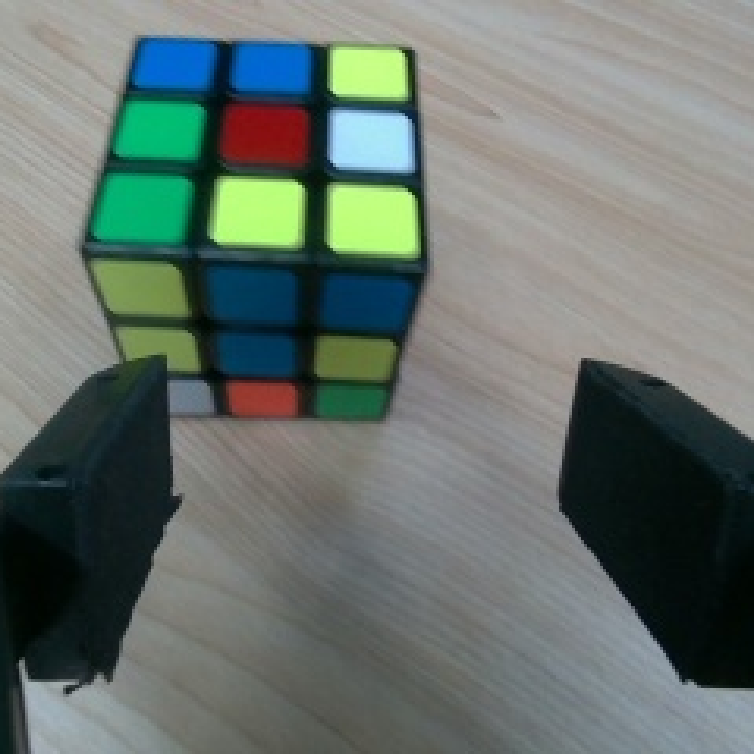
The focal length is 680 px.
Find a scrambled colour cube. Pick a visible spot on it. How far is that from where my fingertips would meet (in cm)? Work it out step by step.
Where the fingertips would meet: pixel (353, 429), depth ≈ 11.2 cm
Scrambled colour cube: pixel (265, 221), depth ≈ 10.8 cm
Forward = object depth − fingertip depth = 10.8 − 11.2 = -0.4 cm
Right of the fingertips ≈ -1.4 cm
Down from the fingertips ≈ -3.3 cm
Straight-line distance = √(forward² + right² + down²) = √((-0.4)² + (-1.4)² + (-3.3)²) = 3.6 cm
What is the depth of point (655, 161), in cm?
19.9
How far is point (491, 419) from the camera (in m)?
0.156
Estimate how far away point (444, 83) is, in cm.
21.4
